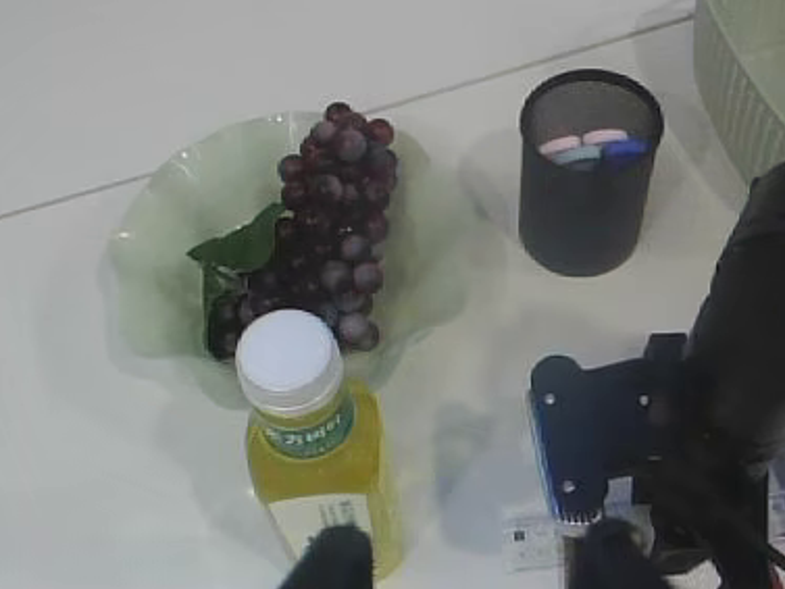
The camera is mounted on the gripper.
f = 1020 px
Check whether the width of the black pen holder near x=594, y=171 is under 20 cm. yes
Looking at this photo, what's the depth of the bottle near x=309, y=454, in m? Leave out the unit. 0.433
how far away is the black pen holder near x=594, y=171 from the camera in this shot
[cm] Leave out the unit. 56.9
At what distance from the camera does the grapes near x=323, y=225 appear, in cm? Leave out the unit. 59.6
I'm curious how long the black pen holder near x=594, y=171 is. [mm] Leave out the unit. 128
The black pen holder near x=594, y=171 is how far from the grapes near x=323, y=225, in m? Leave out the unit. 0.159
